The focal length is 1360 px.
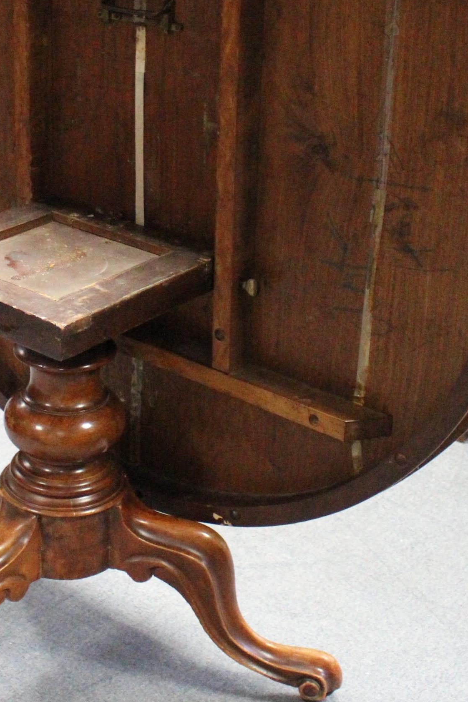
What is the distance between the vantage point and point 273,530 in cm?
245

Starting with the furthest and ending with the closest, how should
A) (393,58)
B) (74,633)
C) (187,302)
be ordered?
(74,633)
(187,302)
(393,58)

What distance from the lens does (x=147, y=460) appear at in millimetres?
1851

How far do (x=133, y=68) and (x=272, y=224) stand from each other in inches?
10.3

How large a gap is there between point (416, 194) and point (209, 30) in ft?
1.02

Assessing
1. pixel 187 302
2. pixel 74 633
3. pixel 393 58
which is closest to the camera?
pixel 393 58

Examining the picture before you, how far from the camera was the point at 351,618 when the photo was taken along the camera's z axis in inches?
87.6

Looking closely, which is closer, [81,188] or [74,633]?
[81,188]

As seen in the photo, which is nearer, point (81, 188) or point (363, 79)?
point (363, 79)

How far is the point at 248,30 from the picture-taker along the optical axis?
4.73ft

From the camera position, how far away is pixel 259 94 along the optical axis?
149 cm

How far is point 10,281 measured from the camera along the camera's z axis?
1540 mm

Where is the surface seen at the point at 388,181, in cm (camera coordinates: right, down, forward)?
(16, -18, 143)

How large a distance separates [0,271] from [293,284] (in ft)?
1.12

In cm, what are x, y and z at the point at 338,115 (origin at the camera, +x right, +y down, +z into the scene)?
(11, -25, 145)

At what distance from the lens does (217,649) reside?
2.15 m

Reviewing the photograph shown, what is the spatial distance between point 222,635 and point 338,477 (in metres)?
0.44

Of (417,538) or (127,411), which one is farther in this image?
(417,538)

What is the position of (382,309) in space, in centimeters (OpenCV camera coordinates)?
(16, -5, 149)

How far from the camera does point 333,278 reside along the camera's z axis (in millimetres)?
1519

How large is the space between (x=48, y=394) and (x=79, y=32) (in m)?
0.45

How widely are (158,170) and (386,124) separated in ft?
1.13

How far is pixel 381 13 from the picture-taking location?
1372 mm
